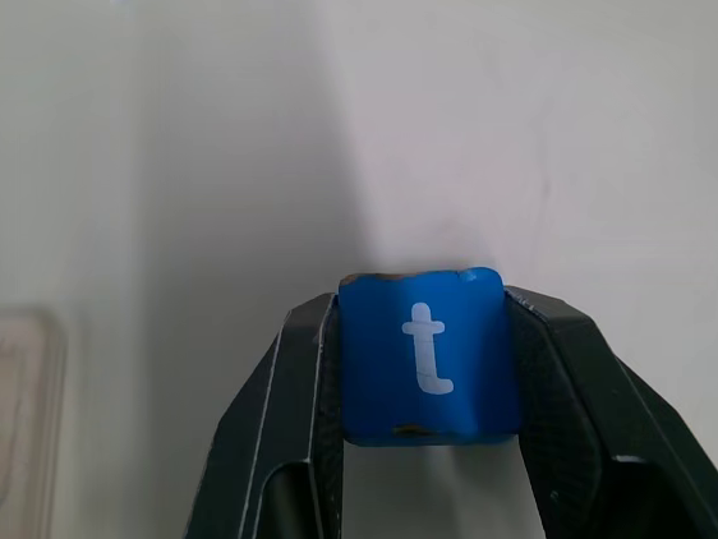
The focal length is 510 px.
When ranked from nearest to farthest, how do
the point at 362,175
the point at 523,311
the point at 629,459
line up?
the point at 629,459 → the point at 523,311 → the point at 362,175

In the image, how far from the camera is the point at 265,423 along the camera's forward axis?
0.06m

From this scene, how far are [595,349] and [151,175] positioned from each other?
0.11 meters

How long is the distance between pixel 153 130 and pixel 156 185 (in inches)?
0.69

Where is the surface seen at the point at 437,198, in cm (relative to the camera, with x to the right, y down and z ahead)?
(1.9, -1.7, 12.0)

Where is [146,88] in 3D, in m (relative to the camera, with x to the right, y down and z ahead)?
(-0.059, -0.050, 0.138)

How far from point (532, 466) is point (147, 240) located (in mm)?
97

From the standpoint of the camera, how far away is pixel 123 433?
0.330 ft

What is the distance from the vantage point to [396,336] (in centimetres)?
9.4

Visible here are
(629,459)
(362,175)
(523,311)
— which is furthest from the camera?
(362,175)

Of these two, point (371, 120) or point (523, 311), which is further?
point (371, 120)

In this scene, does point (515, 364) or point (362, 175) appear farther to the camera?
point (362, 175)

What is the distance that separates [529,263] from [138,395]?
88 millimetres

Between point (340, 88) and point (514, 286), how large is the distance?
0.07m

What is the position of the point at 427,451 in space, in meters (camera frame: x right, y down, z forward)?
(0.013, 0.034, 0.093)

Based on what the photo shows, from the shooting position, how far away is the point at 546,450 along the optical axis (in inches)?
2.96

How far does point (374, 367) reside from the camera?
92 millimetres

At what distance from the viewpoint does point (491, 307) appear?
0.315ft

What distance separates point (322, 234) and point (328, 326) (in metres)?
0.04

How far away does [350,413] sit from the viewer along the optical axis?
9.0cm

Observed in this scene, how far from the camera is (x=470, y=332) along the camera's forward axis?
94 mm

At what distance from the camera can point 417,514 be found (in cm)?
8.9

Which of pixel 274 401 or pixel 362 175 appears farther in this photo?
pixel 362 175
